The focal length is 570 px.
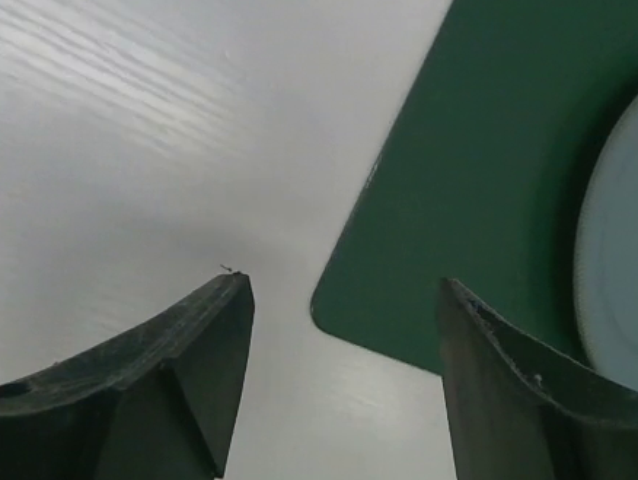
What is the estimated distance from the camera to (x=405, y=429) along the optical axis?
295 millimetres

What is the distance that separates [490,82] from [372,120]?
0.223ft

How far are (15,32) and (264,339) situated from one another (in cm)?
15.0

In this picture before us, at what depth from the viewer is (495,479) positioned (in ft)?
0.28

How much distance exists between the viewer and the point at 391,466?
0.972 feet

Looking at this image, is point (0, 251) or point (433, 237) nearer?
point (0, 251)

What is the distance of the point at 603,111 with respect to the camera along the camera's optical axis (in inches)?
12.08

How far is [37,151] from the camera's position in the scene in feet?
0.68

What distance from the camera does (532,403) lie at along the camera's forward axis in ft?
0.23

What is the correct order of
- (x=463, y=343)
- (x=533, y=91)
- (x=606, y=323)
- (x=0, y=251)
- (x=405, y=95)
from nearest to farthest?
1. (x=463, y=343)
2. (x=0, y=251)
3. (x=405, y=95)
4. (x=533, y=91)
5. (x=606, y=323)

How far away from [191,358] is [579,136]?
10.63 inches

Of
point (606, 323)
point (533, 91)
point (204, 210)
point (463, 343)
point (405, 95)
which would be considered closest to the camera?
point (463, 343)

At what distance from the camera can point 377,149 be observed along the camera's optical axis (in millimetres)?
258

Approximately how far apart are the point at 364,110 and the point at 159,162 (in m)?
0.09

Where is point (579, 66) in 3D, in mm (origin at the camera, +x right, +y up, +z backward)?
(140, 93, -294)

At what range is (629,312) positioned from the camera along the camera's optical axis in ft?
1.11

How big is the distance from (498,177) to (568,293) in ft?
0.29

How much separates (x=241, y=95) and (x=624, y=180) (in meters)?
0.22

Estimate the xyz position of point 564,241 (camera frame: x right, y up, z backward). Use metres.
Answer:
(0.139, -0.001, -0.313)

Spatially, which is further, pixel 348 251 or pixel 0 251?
pixel 348 251

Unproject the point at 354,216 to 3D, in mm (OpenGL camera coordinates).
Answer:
(17, 11, -259)

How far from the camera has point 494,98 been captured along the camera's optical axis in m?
0.28

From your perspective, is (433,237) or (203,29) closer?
(203,29)
